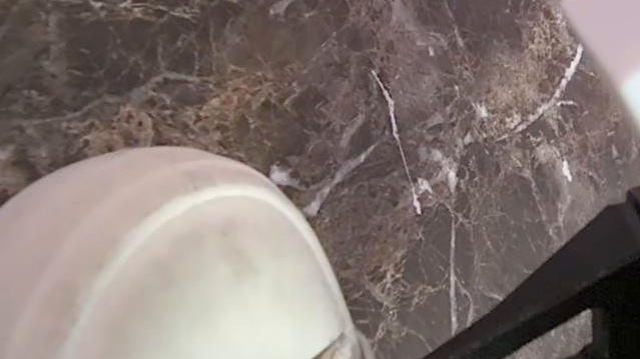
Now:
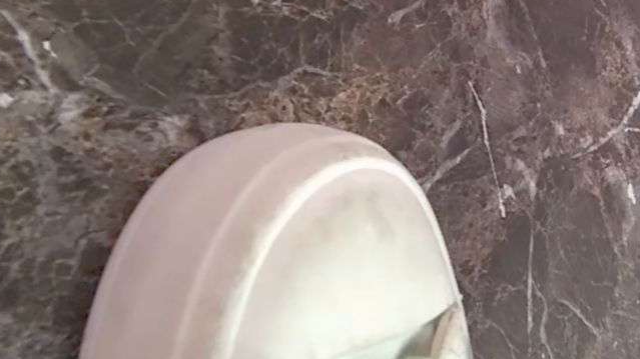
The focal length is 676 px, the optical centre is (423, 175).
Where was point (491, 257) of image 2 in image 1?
[406, 259]
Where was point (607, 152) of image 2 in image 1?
[537, 130]
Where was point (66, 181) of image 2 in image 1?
out of view
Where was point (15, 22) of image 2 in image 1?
out of view
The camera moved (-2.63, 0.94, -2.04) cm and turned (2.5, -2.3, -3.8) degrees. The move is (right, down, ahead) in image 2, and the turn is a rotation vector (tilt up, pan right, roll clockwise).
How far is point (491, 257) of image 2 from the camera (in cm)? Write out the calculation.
Same point in image 1: (406, 259)
Lens distortion: small
With the camera's turn undone = (406, 259) rotated by (-2.5, 2.3, 3.8) degrees = (427, 289)
Disparity in x = 427 − 491 = -64 px
Pixels from centre = 427 − 423 = 4 px
Depth = (focal length × move right − pixels from centre × move ahead) ÷ disparity = (676 × (-2.63) − 4 × (-2.04)) ÷ (-64) = (-1777.88 − (-8.16)) ÷ (-64) = -1769.72 ÷ (-64) = 27.7 cm
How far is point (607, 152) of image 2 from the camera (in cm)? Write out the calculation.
Same point in image 1: (537, 130)
Lens distortion: small
With the camera's turn undone = (537, 130) rotated by (-2.5, 2.3, 3.8) degrees = (567, 168)
Disparity in x = 567 − 607 = -40 px
Pixels from centre = 567 − 423 = 144 px
Depth = (focal length × move right − pixels from centre × move ahead) ÷ disparity = (676 × (-2.63) − 144 × (-2.04)) ÷ (-40) = (-1777.88 − (-293.76)) ÷ (-40) = -1484.12 ÷ (-40) = 37.1 cm
